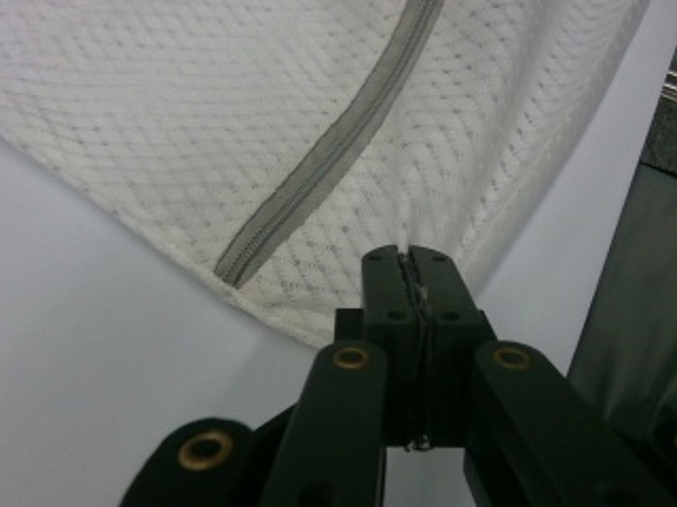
relative depth the point at (x=185, y=298) wrt the point at (x=419, y=486) = 3.1 cm
proximity winner the point at (x=675, y=305) vs the point at (x=153, y=269) = the point at (x=153, y=269)
camera proximity the point at (x=616, y=157) vs the point at (x=147, y=239) = the point at (x=147, y=239)
the point at (x=26, y=332) distance from lens = 13.0 cm
distance between the point at (x=26, y=332) and the point at (x=616, y=157) = 19.0 cm
